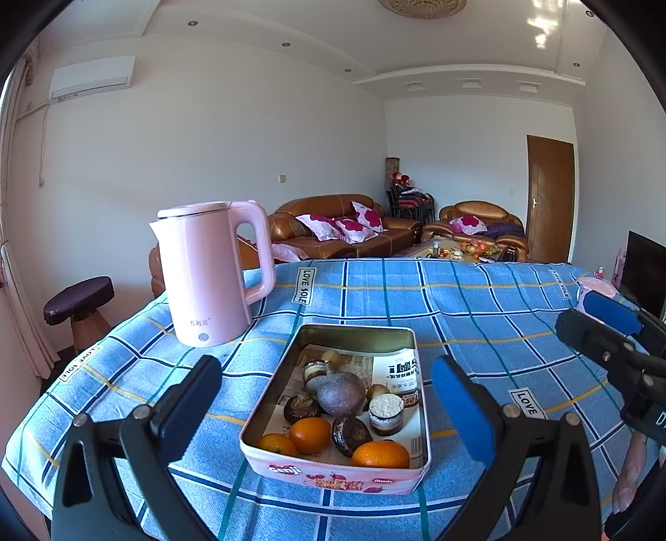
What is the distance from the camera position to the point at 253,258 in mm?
1142

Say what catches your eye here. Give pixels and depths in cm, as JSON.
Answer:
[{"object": "orange", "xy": [310, 435], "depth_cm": 19.1}, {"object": "small jar", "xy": [386, 414], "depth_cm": 20.4}, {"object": "pink tin", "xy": [337, 478], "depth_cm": 15.0}, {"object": "blue checked tablecloth", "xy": [458, 316], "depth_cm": 40.0}]

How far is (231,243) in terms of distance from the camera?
0.365 meters

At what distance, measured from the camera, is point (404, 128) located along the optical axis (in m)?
3.834

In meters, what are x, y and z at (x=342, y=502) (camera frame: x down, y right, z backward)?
(0.175, 0.013, -0.149)

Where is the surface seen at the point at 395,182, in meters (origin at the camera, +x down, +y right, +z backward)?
(-1.702, 1.165, -3.885)

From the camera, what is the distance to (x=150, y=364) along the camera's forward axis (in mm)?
295

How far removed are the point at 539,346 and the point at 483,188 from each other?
13.553ft

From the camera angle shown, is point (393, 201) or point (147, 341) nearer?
point (147, 341)

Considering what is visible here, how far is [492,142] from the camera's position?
2.985 m

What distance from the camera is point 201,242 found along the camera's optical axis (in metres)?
0.325

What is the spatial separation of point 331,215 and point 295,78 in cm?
191.7

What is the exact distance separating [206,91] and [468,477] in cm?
287.3

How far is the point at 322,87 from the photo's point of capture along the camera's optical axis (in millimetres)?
2756

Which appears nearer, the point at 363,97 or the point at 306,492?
the point at 306,492

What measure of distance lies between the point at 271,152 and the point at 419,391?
283.5 cm

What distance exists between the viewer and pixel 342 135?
10.647 ft

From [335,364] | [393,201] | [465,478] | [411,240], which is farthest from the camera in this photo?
[393,201]
